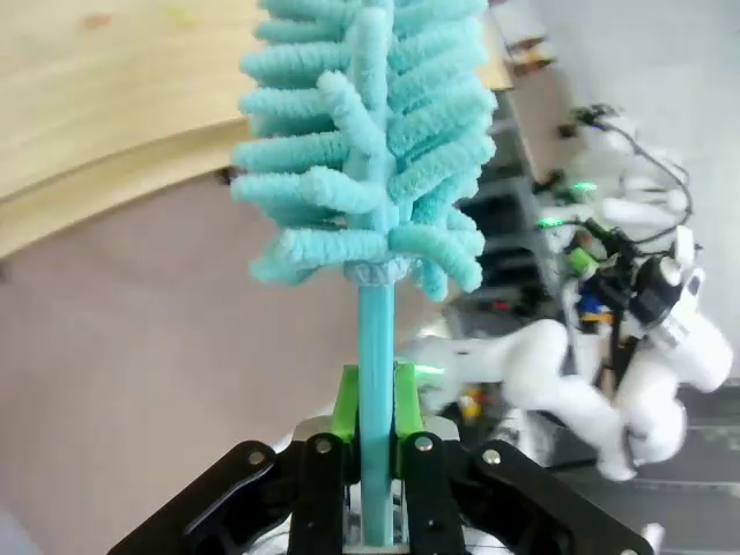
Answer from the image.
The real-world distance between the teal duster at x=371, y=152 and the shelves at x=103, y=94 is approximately 0.25 m.
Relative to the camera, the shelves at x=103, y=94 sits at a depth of 0.23 m.
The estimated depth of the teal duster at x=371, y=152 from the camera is 0.09 m.
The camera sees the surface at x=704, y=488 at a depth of 2.12 m.
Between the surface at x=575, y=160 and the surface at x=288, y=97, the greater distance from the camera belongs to the surface at x=575, y=160.
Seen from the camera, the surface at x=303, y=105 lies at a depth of 0.09 m.
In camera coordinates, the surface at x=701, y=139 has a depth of 2.28 m.
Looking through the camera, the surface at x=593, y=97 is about 2.71 m away.
